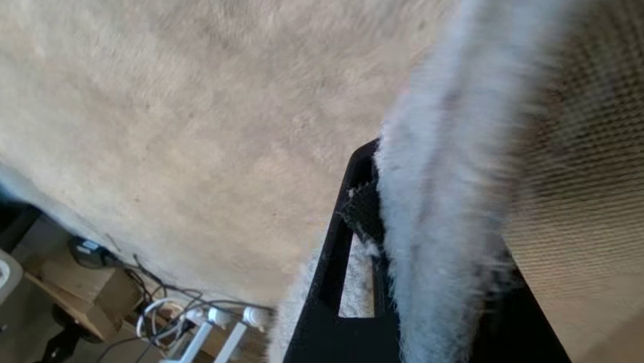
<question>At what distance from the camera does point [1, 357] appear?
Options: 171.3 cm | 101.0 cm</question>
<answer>171.3 cm</answer>
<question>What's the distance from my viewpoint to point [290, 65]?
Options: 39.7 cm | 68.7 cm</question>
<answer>39.7 cm</answer>
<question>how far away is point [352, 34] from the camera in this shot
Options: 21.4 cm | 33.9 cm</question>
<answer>33.9 cm</answer>
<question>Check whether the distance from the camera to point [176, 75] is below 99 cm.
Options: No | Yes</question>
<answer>Yes</answer>
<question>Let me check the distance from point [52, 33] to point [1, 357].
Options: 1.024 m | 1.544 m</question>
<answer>1.544 m</answer>
